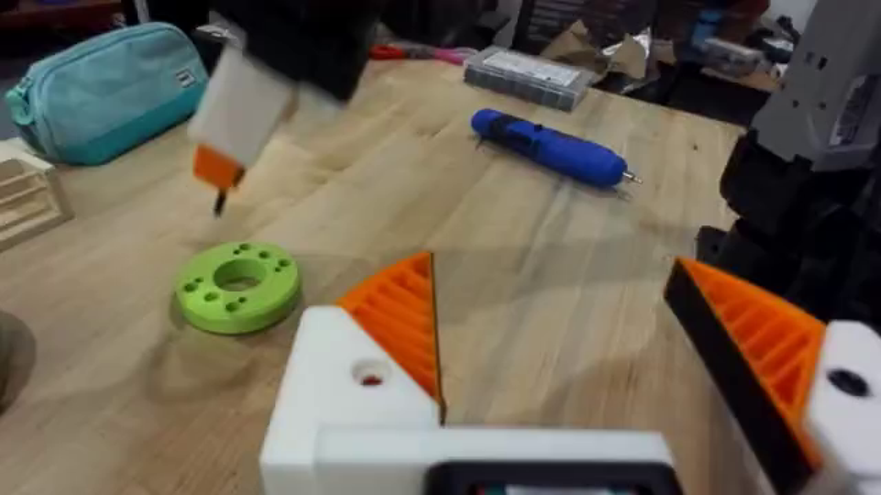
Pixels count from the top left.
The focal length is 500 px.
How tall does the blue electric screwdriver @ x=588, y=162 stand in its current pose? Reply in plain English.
I'd say 40 mm.

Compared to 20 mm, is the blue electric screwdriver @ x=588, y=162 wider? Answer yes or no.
yes

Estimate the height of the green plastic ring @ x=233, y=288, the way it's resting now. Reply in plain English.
Its top is 22 mm up.

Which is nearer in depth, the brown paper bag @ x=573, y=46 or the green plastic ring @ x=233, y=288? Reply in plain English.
Closer: the green plastic ring

